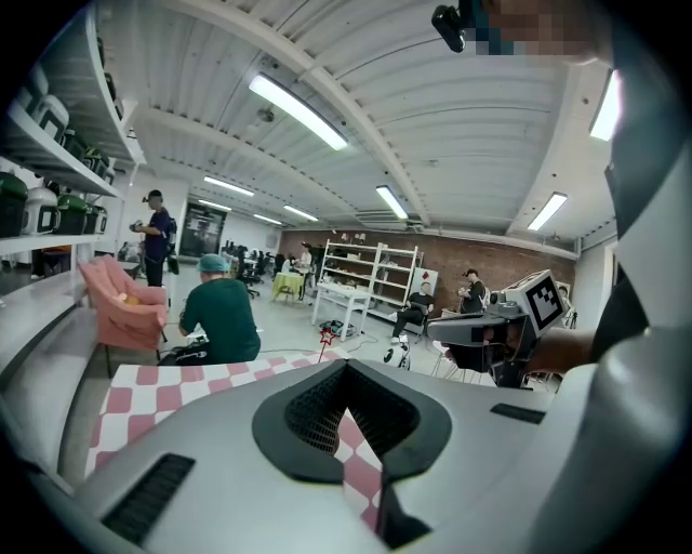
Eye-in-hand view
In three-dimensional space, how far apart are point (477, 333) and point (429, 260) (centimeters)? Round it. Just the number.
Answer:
438
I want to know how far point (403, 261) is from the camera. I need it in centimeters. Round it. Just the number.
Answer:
436
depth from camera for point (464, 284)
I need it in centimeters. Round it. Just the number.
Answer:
346
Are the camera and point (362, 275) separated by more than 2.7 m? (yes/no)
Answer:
Yes.
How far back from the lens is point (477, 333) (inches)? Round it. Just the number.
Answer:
7
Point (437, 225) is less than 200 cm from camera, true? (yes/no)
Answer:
No.
